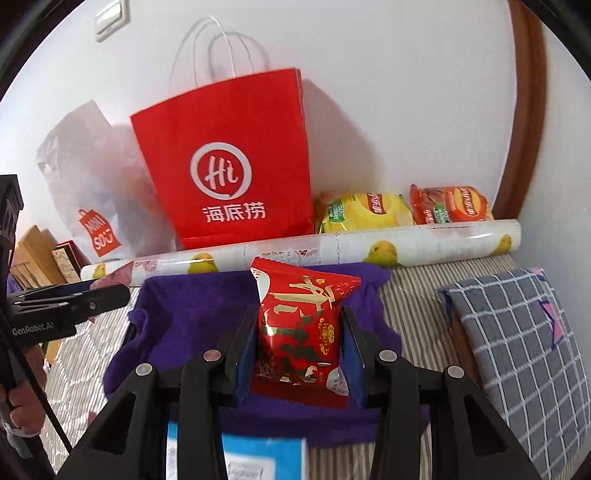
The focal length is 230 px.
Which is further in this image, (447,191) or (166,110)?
(447,191)

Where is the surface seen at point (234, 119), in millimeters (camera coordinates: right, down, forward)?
(-70, -141, 238)

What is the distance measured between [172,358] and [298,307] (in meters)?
0.245

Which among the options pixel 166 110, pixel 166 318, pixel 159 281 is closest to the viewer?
pixel 166 110

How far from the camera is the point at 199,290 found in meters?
0.310

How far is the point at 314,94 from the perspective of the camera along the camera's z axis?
318 mm

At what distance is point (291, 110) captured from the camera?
235 millimetres

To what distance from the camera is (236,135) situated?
9.87 inches

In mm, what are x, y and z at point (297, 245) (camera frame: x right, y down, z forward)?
(3, 7, 302)

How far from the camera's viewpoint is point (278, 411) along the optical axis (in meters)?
0.188

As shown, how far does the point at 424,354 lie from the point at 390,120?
14.14 inches

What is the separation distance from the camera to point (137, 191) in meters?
0.313

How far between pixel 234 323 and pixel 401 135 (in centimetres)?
40.4

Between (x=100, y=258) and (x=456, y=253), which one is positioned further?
(x=100, y=258)

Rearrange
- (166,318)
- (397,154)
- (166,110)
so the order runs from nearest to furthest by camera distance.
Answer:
(166,110) < (166,318) < (397,154)

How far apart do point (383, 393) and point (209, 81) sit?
423mm

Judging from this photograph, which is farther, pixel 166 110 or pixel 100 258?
pixel 100 258

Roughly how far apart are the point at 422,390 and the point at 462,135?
0.471 m

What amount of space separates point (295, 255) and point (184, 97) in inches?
9.70

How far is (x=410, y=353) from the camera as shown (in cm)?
22.3

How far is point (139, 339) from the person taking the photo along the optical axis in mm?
240

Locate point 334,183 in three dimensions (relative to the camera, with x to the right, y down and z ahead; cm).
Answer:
(7.2, -10.4, 41.9)

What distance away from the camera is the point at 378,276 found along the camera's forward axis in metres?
0.267
